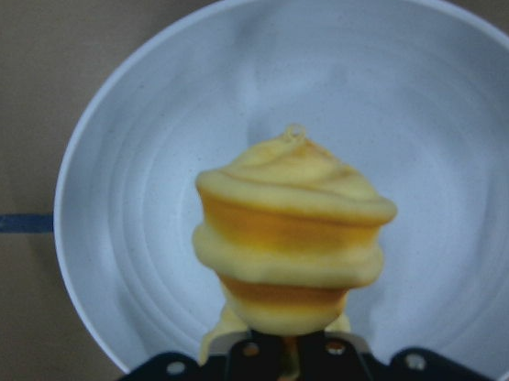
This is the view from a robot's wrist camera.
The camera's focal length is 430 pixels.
displacement to the white bowl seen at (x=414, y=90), fingertip origin, gripper axes
Measure in millimeters.
Answer:
right 52 millimeters; up 84 millimeters; forward 12 millimeters
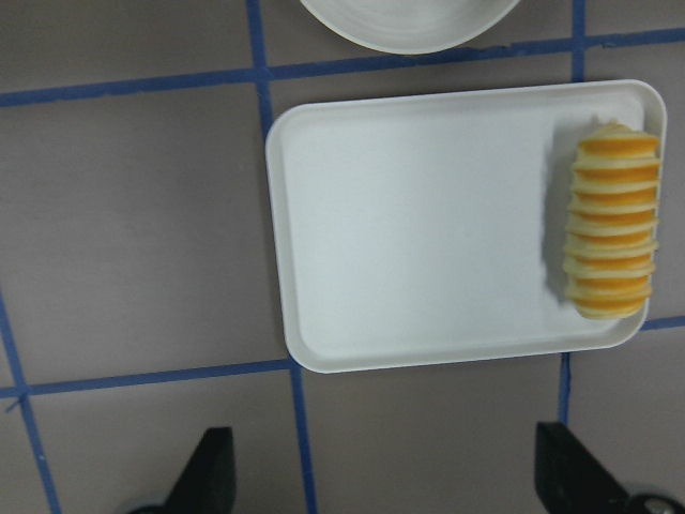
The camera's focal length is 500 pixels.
displacement to the white bowl seen at (x=386, y=26), fingertip origin, gripper axes
Measure in millimeters.
Answer:
right 18 millimeters; up 202 millimeters; forward 225 millimeters
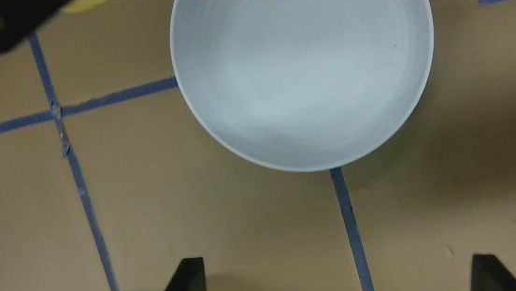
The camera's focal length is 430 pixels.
displacement to the white bowl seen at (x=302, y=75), fingertip origin, gripper axes
Measure in millimeters.
Answer:
left 13 millimeters; up 63 millimeters; forward 196 millimeters
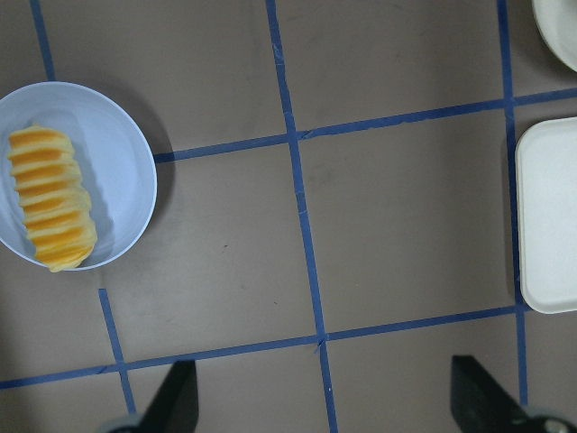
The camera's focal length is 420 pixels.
displacement to the white bowl seen at (x=114, y=158), fingertip origin, gripper axes
Measure in millimeters.
Answer:
left 207 millimeters; up 88 millimeters; forward 316 millimeters
